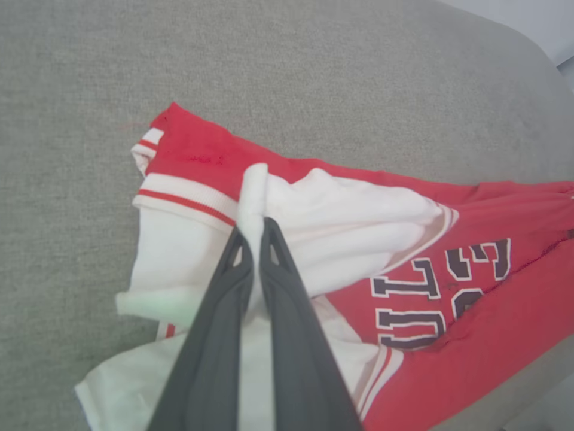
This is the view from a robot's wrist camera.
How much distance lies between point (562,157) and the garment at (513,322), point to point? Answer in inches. 9.9 inches
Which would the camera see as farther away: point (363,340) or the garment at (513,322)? the garment at (513,322)
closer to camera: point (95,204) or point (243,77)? point (95,204)
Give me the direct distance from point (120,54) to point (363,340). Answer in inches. 9.4 inches
